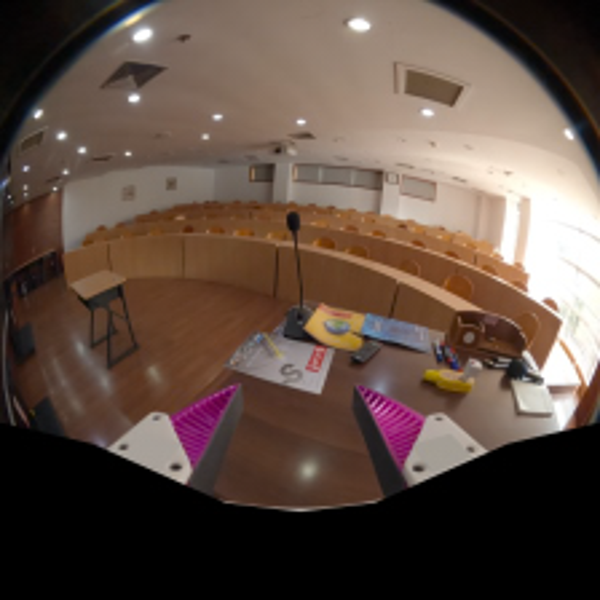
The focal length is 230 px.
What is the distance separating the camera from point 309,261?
2814 mm

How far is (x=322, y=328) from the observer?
83.8 cm

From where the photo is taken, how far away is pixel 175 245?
3.411 metres

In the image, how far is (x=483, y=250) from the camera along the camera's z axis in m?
3.596

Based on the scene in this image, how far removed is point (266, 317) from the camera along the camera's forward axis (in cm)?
277.5

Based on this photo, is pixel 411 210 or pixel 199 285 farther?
pixel 411 210

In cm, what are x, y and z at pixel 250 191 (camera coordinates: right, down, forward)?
(-179.5, -387.4, 770.1)

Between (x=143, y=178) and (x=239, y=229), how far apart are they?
4.007m

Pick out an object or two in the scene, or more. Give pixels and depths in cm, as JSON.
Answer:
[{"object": "microphone", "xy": [295, 223], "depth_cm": 55.4}, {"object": "wooden table", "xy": [269, 429], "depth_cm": 44.5}, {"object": "small desk", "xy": [103, 290], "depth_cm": 138.6}]

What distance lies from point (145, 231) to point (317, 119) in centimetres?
388.3

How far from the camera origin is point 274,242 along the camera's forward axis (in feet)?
10.271

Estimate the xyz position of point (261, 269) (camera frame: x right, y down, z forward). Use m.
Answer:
(-0.544, -0.416, 3.217)

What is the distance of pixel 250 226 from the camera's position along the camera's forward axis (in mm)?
4464

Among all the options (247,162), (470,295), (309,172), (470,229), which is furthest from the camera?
(309,172)

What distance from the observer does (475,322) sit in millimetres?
785

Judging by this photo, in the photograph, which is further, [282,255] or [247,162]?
[247,162]

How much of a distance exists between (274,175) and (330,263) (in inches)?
237.55

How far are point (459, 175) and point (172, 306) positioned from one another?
602.8 cm
